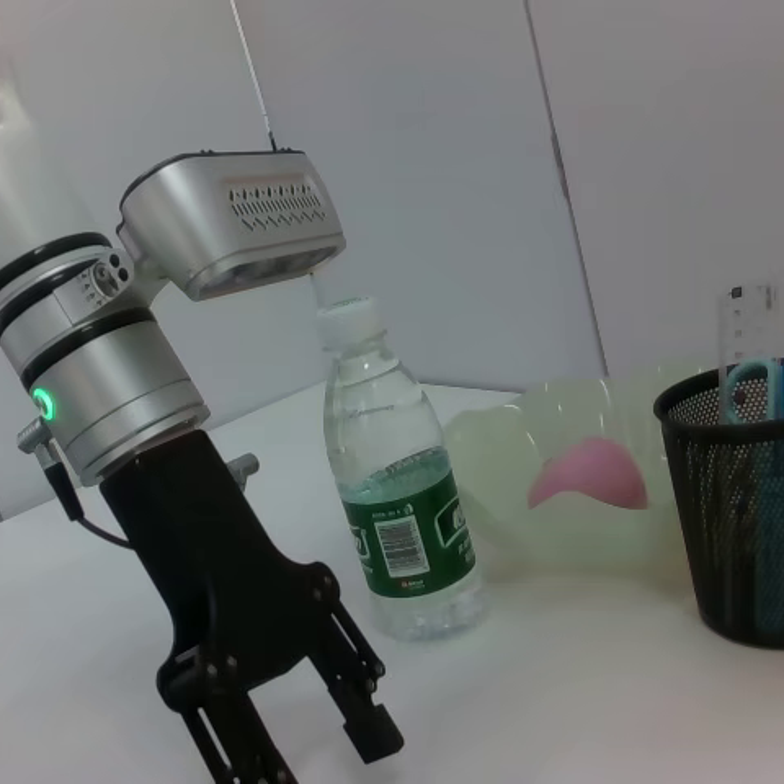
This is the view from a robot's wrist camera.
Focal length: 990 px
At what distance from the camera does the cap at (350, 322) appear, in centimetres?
47.7 centimetres
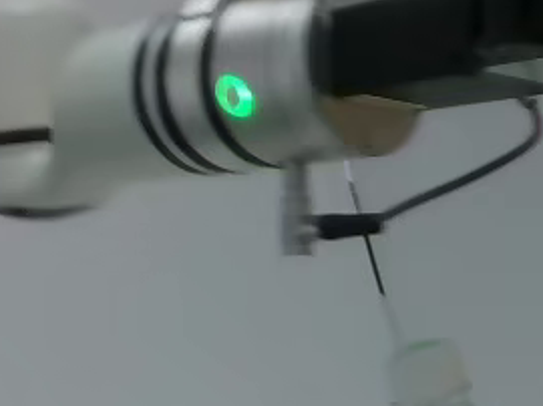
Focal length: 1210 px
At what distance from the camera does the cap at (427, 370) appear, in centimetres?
46.2 centimetres
